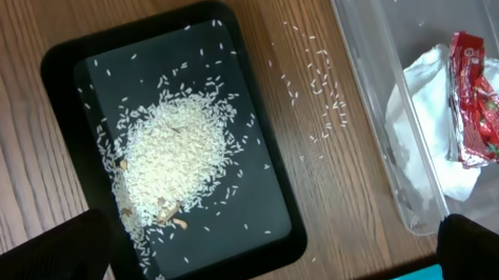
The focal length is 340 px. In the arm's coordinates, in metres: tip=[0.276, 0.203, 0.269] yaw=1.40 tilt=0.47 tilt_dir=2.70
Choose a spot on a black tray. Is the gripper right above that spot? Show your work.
Black tray: at (66, 64)
Going straight down, the gripper lands at: (241, 137)
Gap right in the picture ≈ -0.174 m
Gap up in the picture ≈ 0.073 m
Picture right, in the arm's axes = (cos(yaw), sin(yaw)) = (cos(1.40), sin(1.40)) = (0.170, 0.985)
Picture up, in the arm's axes = (-sin(yaw), cos(yaw)) = (-0.985, 0.170)
Move = gap right * picture right + gap up * picture up = -0.174 * (0.170, 0.985) + 0.073 * (-0.985, 0.170) = (-0.101, -0.159) m
Goal = tip + move = (0.276, 0.203) + (-0.101, -0.159) = (0.175, 0.044) m
Length of the move = sqrt((-0.101)^2 + (-0.159)^2) = 0.188 m
Lined up (within 0.02 m)? 0.188 >= 0.02, so no
